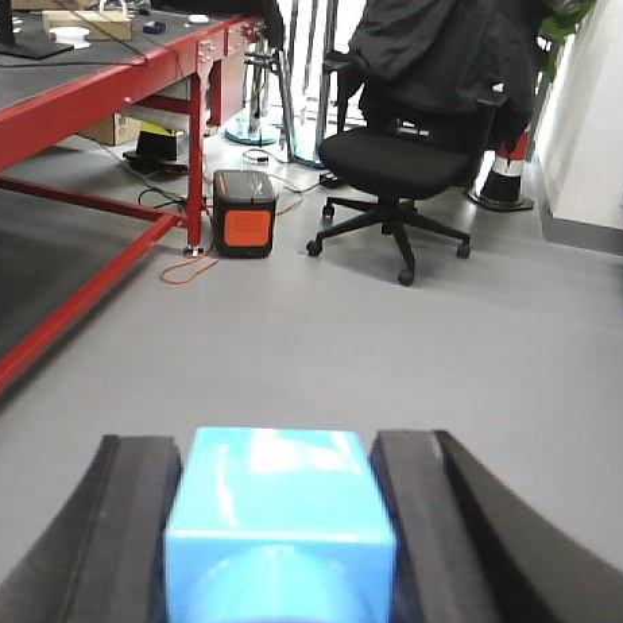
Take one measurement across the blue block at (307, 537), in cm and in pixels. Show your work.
True span ≈ 2.9 cm
Endpoints: (165, 537), (394, 537)
Span in the image = 394 − 165 = 229 px
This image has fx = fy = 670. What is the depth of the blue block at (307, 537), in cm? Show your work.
Depth = focal length × true span ÷ span in the image = 670 × 2.9 ÷ 229 = 8.5 cm
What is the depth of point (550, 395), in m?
1.939
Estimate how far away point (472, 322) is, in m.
2.238
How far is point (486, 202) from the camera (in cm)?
306.8
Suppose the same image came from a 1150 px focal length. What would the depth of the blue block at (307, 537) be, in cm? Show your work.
Depth = focal length × true span ÷ span in the image = 1150 × 2.9 ÷ 229 = 14.6 cm
